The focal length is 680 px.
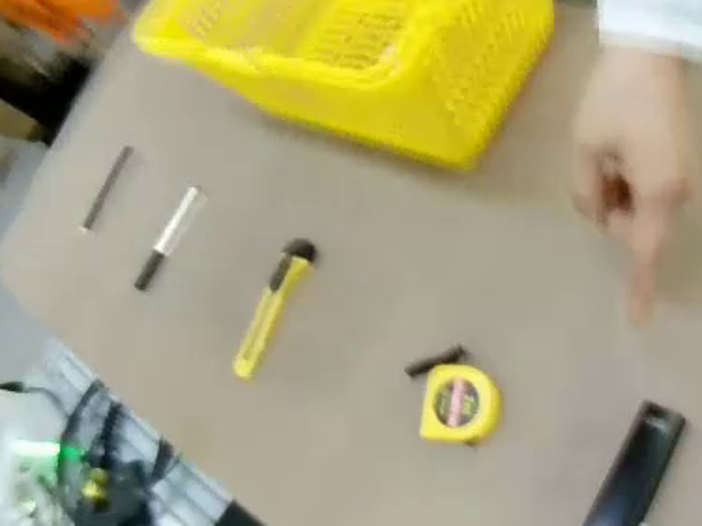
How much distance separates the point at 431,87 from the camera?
1.614 feet

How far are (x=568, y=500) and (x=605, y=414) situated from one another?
0.072 m

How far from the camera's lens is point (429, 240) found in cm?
63.9

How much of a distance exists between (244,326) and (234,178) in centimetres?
21.2

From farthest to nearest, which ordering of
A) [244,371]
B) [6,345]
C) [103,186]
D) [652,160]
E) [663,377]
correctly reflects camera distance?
[6,345]
[103,186]
[244,371]
[663,377]
[652,160]

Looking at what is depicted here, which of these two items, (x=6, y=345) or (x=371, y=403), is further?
(x=6, y=345)

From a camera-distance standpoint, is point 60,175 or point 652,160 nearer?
point 652,160

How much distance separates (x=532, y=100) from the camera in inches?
24.46

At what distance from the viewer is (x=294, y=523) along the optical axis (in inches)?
24.46

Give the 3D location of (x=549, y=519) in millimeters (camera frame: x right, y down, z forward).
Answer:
(149, 193, 475)

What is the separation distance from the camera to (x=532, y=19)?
56.6 cm

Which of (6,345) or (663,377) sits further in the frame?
(6,345)

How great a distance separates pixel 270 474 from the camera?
2.162 feet

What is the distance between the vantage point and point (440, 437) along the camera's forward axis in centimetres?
53.1

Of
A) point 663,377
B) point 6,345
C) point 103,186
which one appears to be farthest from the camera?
point 6,345

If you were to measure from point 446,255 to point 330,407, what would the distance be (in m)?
0.181

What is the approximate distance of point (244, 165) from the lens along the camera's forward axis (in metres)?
0.863

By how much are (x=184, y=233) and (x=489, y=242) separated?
453mm

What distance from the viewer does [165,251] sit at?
89.5cm

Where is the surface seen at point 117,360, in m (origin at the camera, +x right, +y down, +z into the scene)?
(-0.320, 0.125, 0.889)

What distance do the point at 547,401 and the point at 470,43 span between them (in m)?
0.285

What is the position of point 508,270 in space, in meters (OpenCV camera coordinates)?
(0.135, 0.005, 0.577)

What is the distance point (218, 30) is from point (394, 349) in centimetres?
38.1
